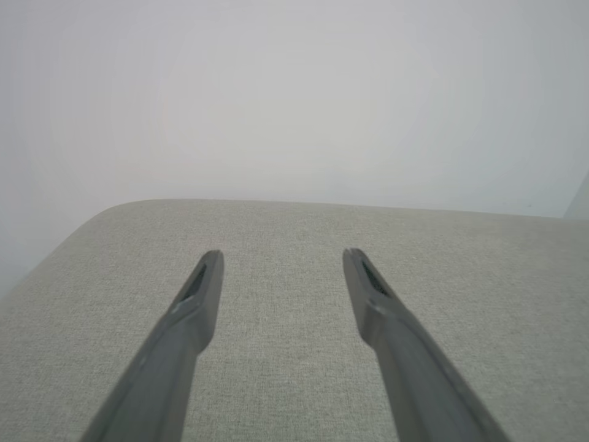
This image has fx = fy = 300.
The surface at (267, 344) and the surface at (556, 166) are 31 inches apart.
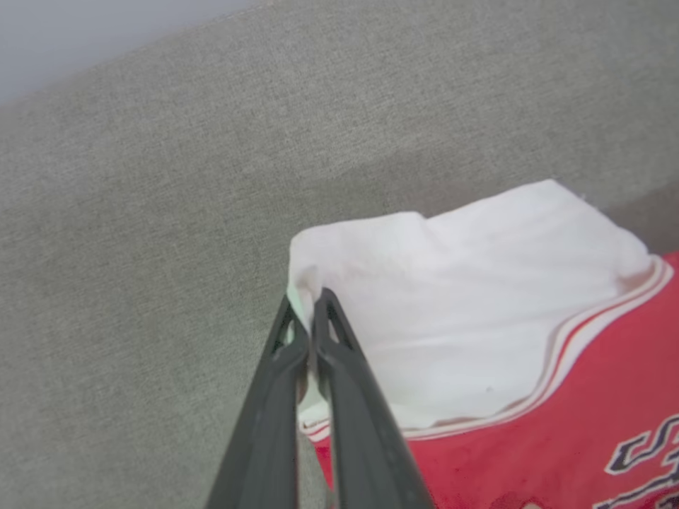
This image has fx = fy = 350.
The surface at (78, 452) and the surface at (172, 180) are 6 inches apart.
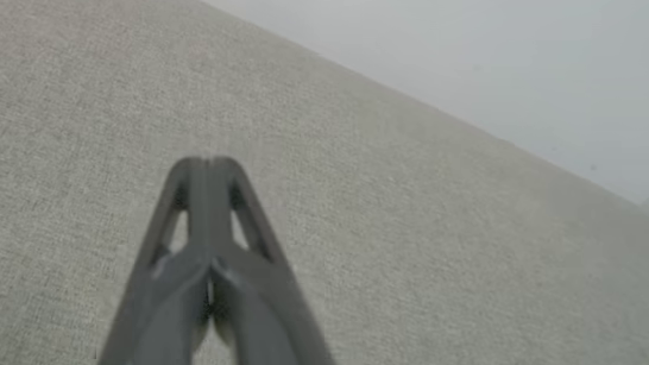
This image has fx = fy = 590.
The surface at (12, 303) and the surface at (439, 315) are 8 inches apart.
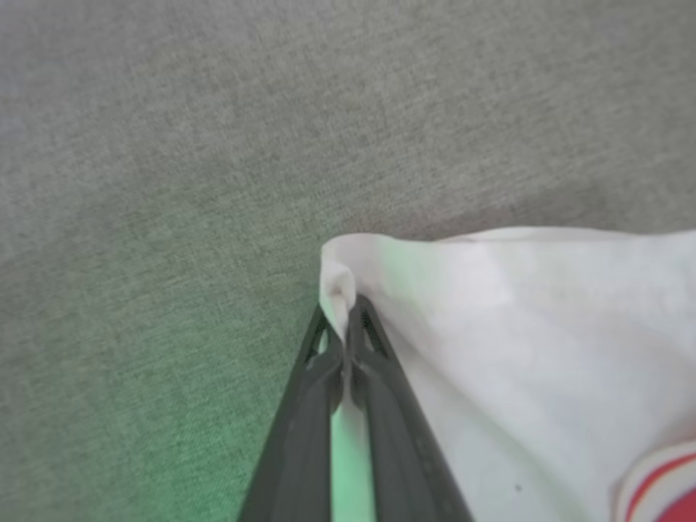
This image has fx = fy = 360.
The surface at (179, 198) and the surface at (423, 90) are 3 inches apart.
